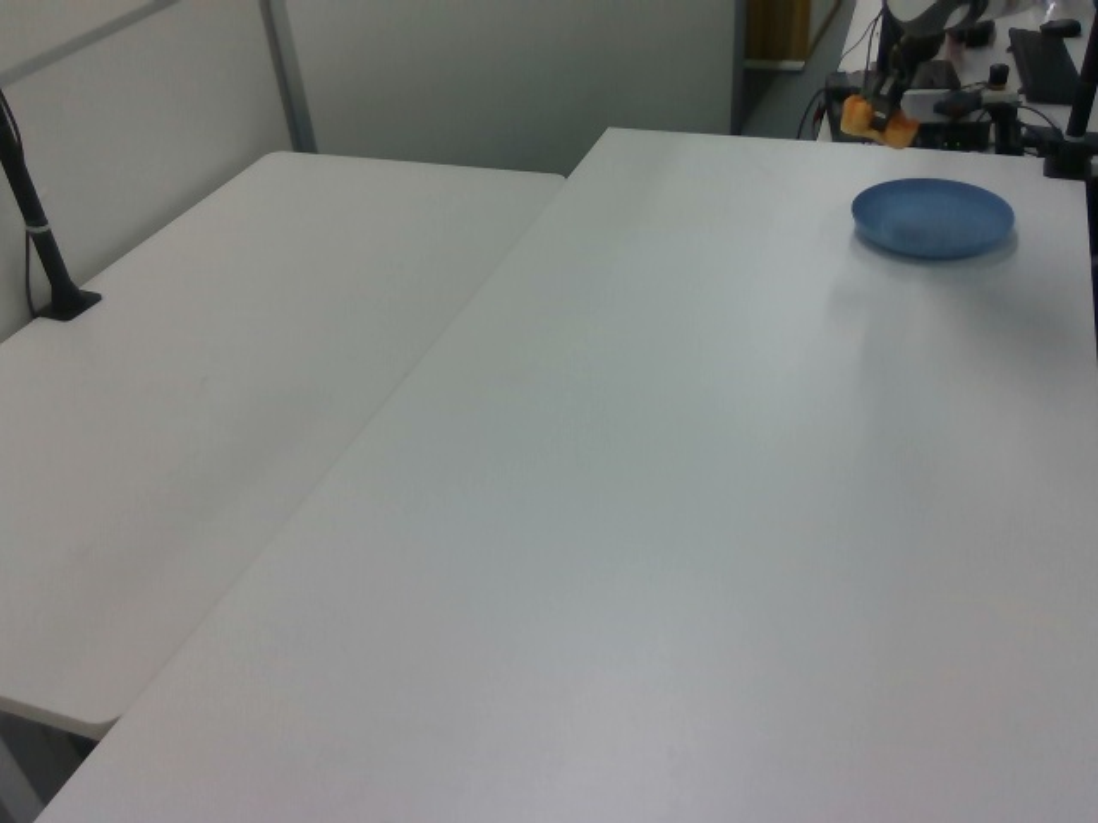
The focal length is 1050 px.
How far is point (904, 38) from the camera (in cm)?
132.7
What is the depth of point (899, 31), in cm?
132.4
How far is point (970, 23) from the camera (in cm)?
118.6
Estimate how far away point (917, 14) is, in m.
1.158
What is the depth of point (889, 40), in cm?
134.3
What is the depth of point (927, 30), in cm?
116.7
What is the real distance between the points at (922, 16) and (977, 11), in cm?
6.6
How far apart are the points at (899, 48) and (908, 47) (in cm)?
1.1
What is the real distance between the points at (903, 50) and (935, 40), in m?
0.040
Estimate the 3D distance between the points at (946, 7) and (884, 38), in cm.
23.0
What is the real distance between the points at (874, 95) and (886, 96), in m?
0.016
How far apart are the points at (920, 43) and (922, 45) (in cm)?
0.4
